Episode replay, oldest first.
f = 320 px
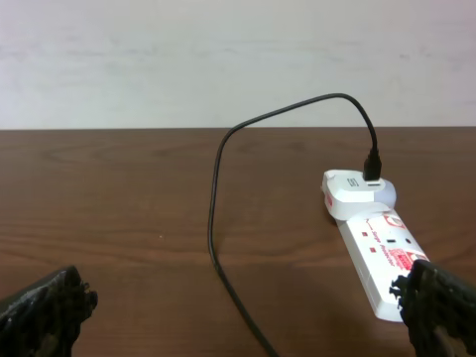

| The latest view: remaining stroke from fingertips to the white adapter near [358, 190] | 23cm |
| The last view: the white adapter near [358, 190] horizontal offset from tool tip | 12cm to the right |
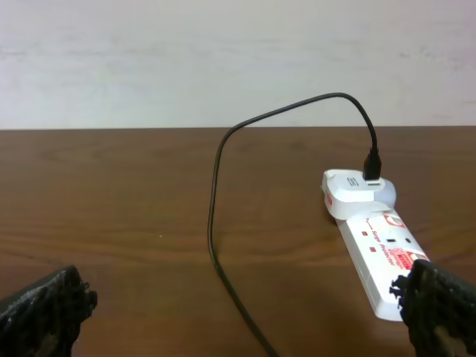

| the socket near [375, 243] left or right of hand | Right |
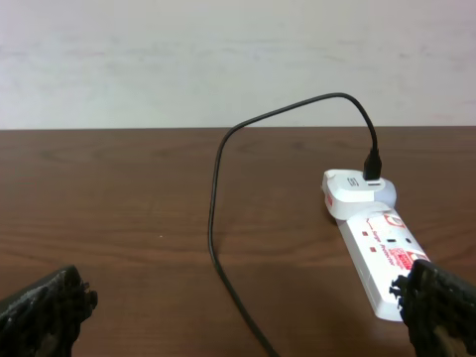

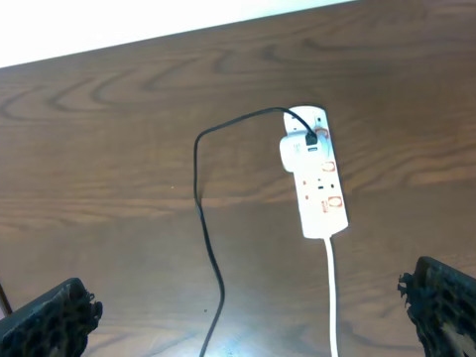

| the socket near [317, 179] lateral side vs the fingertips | Right |
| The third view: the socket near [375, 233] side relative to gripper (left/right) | Right |
